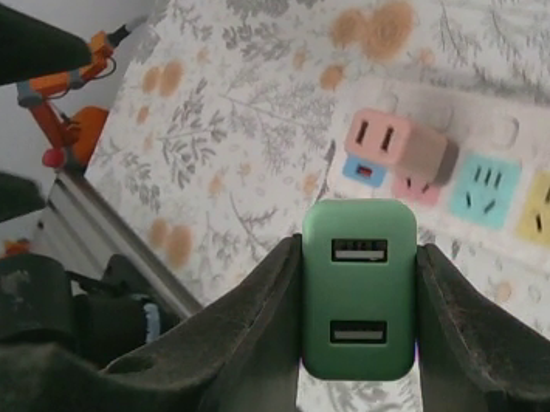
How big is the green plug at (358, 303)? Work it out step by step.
Physical size ≈ 3.9 cm
Endpoints: (358, 200), (358, 380)
Apparent size = 380 - 200 = 180 px
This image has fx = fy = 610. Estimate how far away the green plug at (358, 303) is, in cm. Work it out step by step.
Depth = focal length · physical size / apparent size = 610 · 3.9 / 180 = 13.2 cm
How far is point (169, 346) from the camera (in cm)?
8.2
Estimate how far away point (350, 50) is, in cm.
44.7
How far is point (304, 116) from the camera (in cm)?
46.4
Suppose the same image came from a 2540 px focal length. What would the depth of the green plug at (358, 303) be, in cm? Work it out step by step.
Depth = focal length · physical size / apparent size = 2540 · 3.9 / 180 = 55.0 cm
